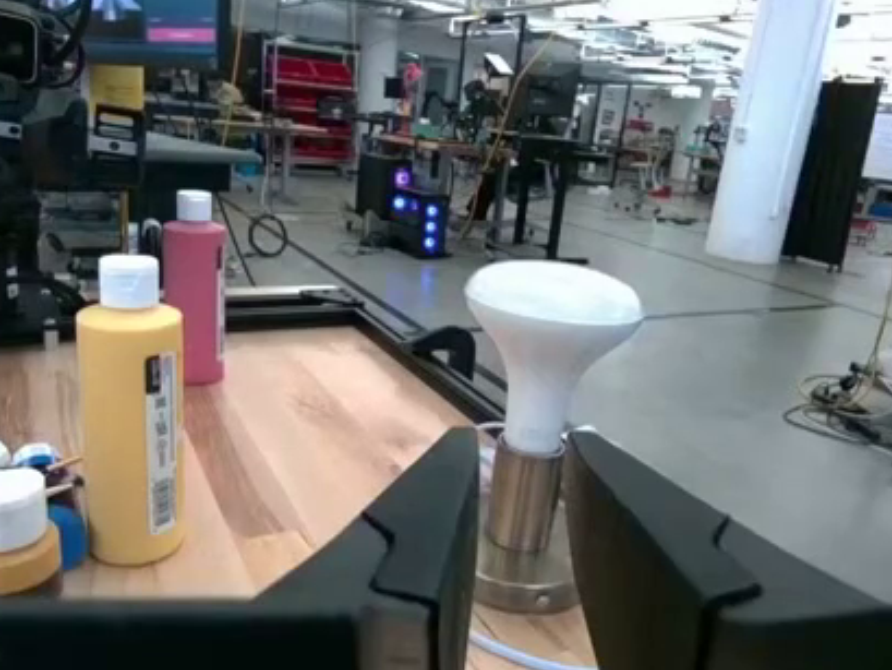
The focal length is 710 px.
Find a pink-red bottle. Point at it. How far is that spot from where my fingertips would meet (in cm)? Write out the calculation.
Where the fingertips would meet: pixel (523, 457), depth ≈ 10.9 cm
Pink-red bottle: pixel (197, 234), depth ≈ 57.6 cm
Ahead = object depth − fingertip depth = 57.6 − 10.9 = 46.7 cm
Right of the fingertips ≈ -22.1 cm
Down from the fingertips ≈ -10.2 cm
Distance = √(ahead² + right² + down²) = √(46.7² + (-22.1)² + (-10.2)²) = 52.7 cm
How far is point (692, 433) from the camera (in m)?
2.86
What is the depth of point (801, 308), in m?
5.16
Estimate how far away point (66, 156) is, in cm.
47.5
